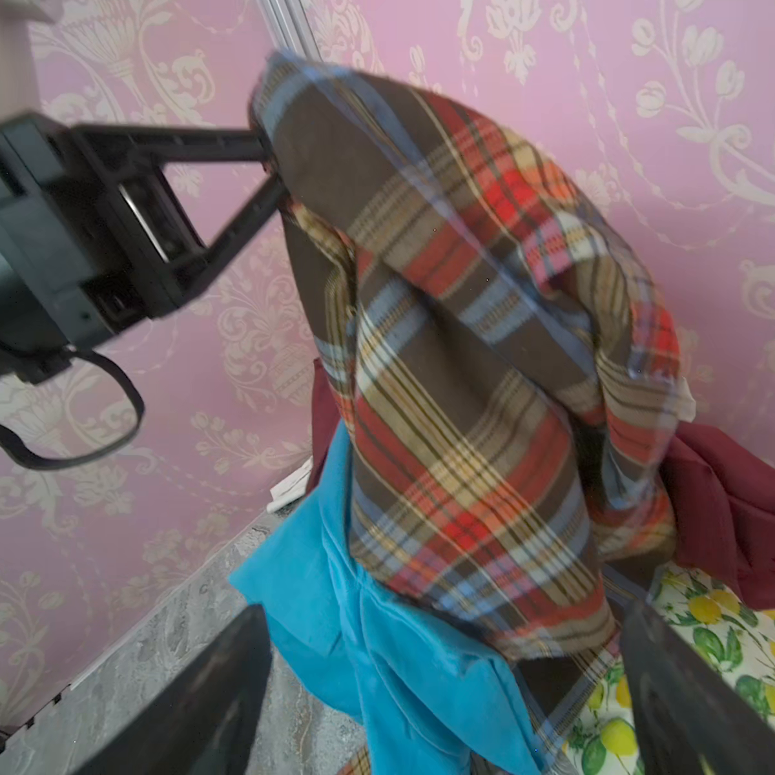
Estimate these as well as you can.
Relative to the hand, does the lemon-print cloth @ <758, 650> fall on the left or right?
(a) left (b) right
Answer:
b
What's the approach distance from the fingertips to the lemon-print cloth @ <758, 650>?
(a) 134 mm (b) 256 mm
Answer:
a
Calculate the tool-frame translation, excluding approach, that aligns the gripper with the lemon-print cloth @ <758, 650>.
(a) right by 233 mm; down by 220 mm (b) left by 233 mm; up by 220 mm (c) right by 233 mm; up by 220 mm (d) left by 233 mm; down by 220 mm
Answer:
a
